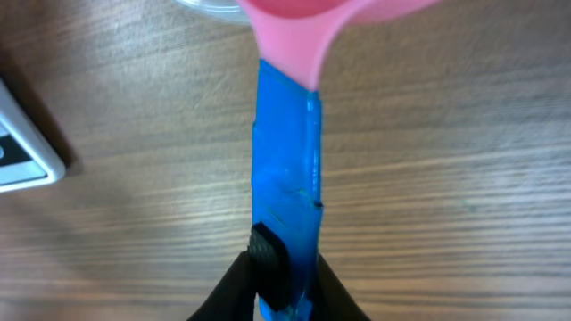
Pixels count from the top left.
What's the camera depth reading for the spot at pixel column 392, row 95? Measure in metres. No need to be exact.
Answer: 0.16m
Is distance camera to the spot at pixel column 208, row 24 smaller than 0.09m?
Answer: No
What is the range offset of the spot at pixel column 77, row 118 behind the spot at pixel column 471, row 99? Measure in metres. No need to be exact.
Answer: 0.06m
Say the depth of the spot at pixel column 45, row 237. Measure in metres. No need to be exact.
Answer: 0.30m
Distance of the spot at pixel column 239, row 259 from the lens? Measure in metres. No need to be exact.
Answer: 0.08m
